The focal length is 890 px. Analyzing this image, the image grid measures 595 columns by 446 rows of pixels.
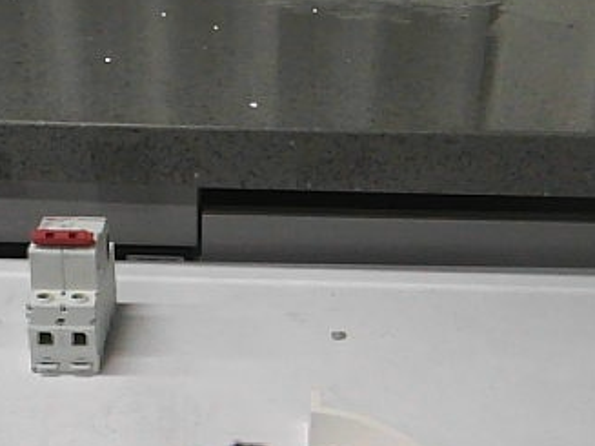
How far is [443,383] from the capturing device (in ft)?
1.555

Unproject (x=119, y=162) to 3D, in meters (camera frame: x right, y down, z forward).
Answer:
(-0.108, -0.036, 0.537)

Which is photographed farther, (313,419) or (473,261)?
(473,261)

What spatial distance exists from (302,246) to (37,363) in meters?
0.201

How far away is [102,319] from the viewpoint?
1.540ft

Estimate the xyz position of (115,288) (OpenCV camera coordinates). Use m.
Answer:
(-0.105, 0.038, 0.510)

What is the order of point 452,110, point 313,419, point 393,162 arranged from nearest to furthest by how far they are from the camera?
point 313,419 < point 393,162 < point 452,110

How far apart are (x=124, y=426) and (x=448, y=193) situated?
248 millimetres

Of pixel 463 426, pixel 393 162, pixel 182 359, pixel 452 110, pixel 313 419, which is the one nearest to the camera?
pixel 313 419

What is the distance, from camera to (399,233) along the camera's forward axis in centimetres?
58.7

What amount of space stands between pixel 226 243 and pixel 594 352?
0.229 meters

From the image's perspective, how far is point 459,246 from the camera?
0.594 m

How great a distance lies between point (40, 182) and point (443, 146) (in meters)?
0.247

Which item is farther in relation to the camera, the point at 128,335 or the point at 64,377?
the point at 128,335

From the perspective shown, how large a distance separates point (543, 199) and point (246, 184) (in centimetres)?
19.1

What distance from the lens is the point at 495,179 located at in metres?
0.552

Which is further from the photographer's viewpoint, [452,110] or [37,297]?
[452,110]

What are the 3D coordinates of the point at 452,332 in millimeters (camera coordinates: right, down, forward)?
(88, 63, 522)

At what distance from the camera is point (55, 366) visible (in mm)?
457

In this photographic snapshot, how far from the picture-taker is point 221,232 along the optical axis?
0.581m

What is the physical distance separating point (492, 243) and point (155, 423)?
269mm

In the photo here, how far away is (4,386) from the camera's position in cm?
44.7

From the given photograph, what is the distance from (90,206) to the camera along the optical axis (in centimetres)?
56.4
